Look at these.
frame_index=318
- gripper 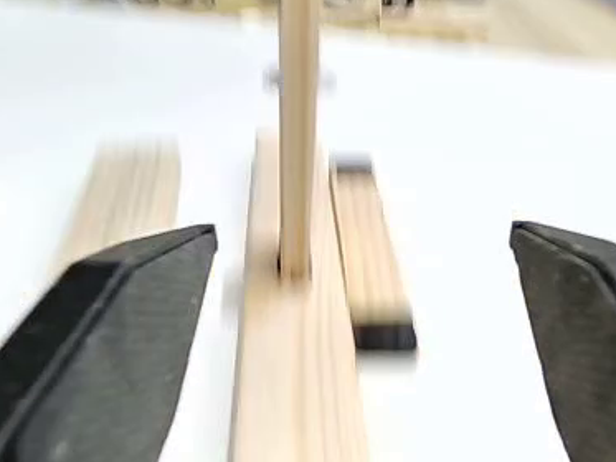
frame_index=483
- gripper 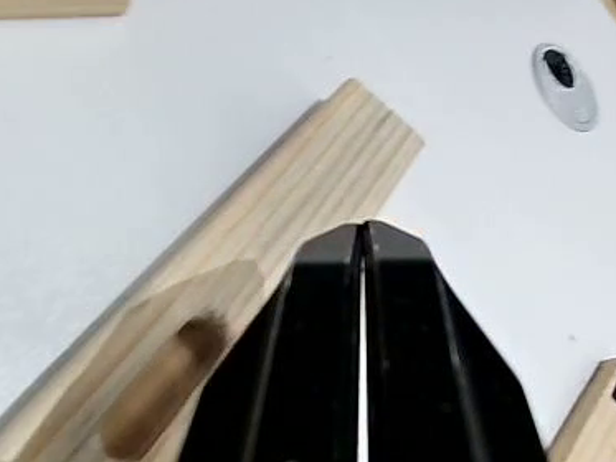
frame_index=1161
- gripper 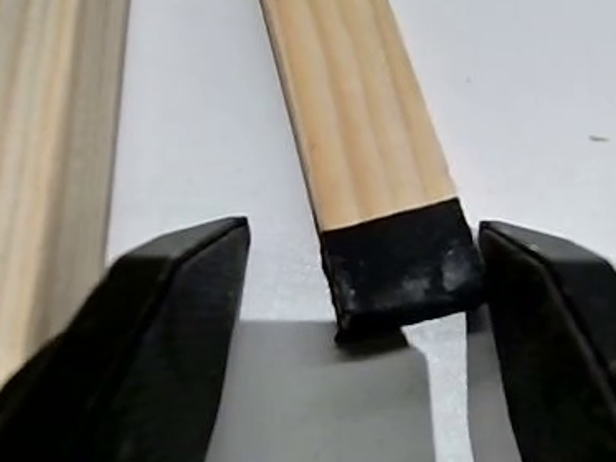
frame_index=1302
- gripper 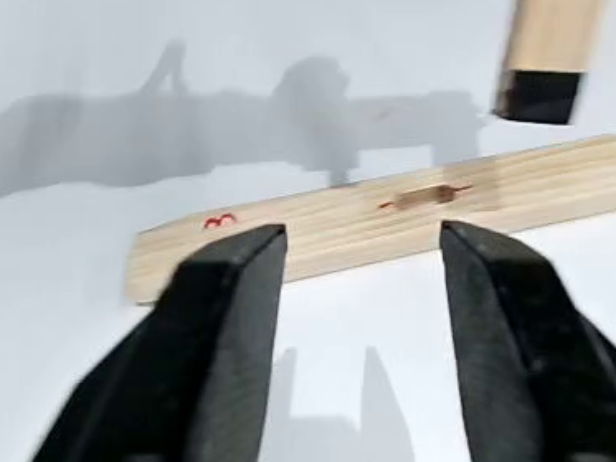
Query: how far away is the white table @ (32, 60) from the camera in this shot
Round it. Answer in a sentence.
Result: Along the camera's viewing axis, the white table @ (32, 60) is 14 inches out.
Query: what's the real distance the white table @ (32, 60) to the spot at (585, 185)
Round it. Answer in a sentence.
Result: The straight-line distance between the white table @ (32, 60) and the spot at (585, 185) is 14 inches.
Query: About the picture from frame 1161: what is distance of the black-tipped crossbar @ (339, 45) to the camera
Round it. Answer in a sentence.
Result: The black-tipped crossbar @ (339, 45) lies at roughly 4 inches from the camera.
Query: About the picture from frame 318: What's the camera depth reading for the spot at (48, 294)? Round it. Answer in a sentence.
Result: The camera sees the spot at (48, 294) at a depth of 3 inches.
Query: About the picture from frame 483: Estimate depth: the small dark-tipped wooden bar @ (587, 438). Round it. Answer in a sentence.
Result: Measured from the camera, the small dark-tipped wooden bar @ (587, 438) is 7 inches away.
